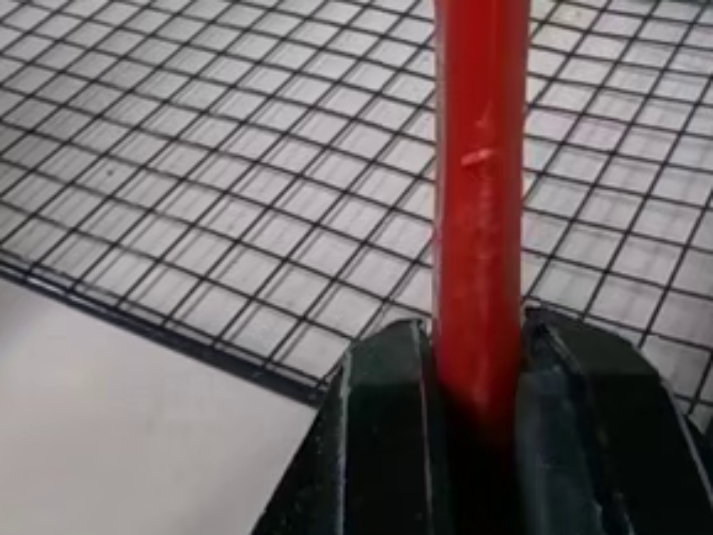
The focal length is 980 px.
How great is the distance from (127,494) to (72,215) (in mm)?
75

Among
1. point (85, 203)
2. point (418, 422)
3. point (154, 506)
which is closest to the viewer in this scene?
point (418, 422)

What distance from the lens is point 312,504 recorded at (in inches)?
2.71

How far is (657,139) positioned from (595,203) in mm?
27

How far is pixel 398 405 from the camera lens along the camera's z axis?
7.6cm

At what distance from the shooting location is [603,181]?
0.721 ft

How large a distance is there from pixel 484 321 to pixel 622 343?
1.3cm

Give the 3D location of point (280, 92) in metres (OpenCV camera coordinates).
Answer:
(-0.020, -0.046, 0.255)

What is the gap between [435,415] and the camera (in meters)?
0.075

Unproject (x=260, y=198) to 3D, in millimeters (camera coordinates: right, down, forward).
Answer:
(-22, -16, 227)

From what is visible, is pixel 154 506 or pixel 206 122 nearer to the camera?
pixel 154 506

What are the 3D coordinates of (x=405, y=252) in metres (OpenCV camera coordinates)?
(0.011, -0.003, 0.211)

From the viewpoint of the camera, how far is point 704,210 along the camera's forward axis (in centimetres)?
20.9

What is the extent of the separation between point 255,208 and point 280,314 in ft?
0.110

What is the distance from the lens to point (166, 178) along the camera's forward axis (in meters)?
0.234

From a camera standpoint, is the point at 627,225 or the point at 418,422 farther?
the point at 627,225

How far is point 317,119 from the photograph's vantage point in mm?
245

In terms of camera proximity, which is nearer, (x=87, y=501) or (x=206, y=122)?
(x=87, y=501)

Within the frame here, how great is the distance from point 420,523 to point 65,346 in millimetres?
153

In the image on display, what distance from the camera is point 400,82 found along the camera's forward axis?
0.832 feet

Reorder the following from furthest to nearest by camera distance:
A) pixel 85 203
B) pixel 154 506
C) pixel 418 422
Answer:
pixel 85 203 → pixel 154 506 → pixel 418 422

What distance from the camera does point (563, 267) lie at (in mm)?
203

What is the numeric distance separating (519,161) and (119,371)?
0.454ft
